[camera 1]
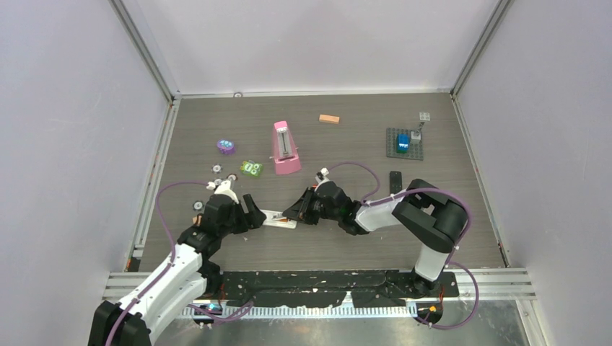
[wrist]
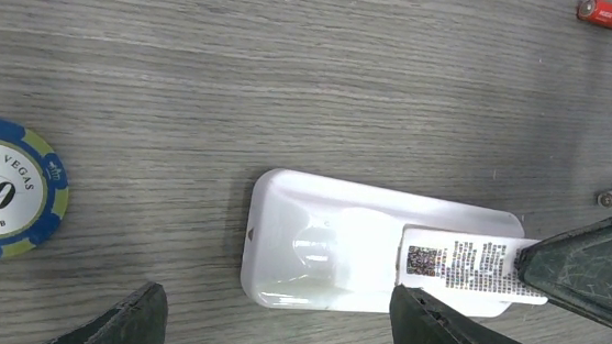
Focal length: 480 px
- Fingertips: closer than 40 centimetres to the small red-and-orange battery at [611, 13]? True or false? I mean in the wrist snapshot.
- True.
